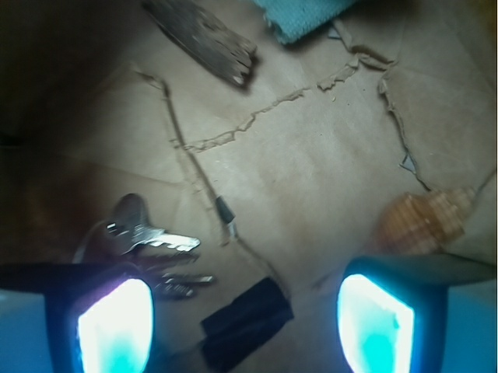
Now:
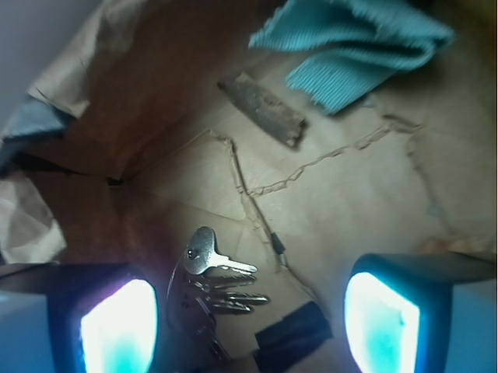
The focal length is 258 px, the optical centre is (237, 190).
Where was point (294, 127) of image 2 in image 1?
[243, 58]
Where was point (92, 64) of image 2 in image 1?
out of view
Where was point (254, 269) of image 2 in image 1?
[196, 242]
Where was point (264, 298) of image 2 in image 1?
[210, 278]
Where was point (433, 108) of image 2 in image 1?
[407, 42]
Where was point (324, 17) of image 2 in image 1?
out of view
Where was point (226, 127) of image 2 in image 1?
[156, 65]
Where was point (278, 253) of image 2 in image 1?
[225, 222]
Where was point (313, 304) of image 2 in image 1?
[270, 280]
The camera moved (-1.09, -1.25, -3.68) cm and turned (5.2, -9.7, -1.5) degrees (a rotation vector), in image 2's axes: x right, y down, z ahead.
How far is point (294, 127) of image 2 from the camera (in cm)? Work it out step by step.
Same point in image 1: (243, 58)
Lens distortion: small
Corrected for the turn = (243, 58) rotated by (-5.2, 9.7, 1.5) degrees = (289, 85)
Parallax in y = 85 - 127 = -42 px
Pixels from centre = 85 - 190 = -105 px
Depth = (focal length * move down - pixels from centre * move ahead) / parallax = (258 * (-1.25) - (-105) * (-3.68)) / (-42) = (-322.5 - 386.4) / (-42) = -708.9 / (-42) = 16.9 cm
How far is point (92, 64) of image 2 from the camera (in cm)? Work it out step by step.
Same point in image 1: out of view, so can't triangulate
Estimated depth ≈ 10.6 cm
